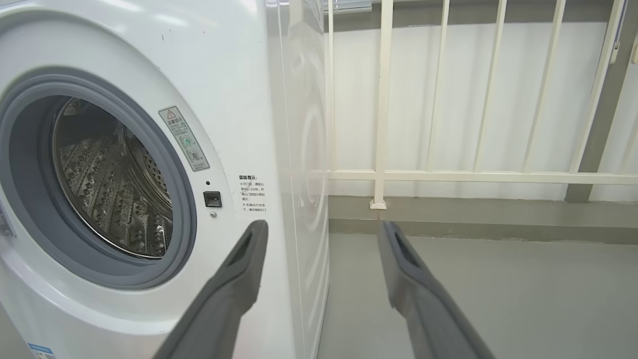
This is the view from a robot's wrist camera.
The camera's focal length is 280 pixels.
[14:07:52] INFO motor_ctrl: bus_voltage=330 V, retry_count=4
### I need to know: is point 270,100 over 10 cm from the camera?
Yes

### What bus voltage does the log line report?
330 V

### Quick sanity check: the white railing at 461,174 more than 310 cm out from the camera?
No

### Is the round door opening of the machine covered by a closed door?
No, it's open.

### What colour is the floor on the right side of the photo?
Grey

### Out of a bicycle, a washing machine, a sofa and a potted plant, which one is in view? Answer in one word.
Washer

